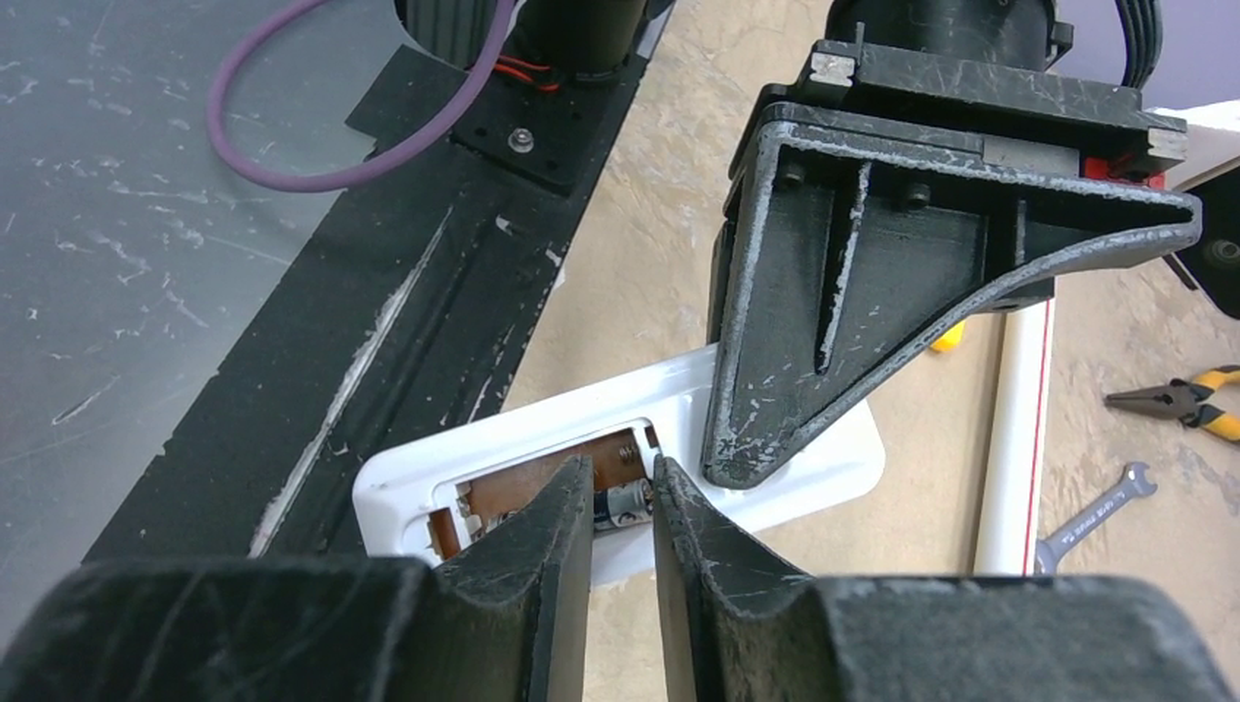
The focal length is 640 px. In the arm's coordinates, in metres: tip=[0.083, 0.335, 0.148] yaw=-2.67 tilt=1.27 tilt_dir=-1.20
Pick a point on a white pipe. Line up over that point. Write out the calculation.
White pipe: at (1018, 430)
Spot straight below the gripper: (613, 481)
Gap right in the image ≈ 0.253 m
Gap up in the image ≈ 0.070 m
Image right, in the arm's axes = (cos(yaw), sin(yaw)) = (cos(-2.67), sin(-2.67)) = (-0.891, -0.454)
Image up, in the arm's axes = (-sin(yaw), cos(yaw)) = (0.454, -0.891)
Move = gap right * image right + gap up * image up = 0.253 * (-0.891, -0.454) + 0.070 * (0.454, -0.891) = (-0.194, -0.177) m
Goal = tip + move = (0.083, 0.335) + (-0.194, -0.177) = (-0.111, 0.158) m
Distance to move = sqrt((-0.194)^2 + (-0.177)^2) = 0.263 m
Lined up to begin with (within 0.02 m)? 0.263 >= 0.02, so no
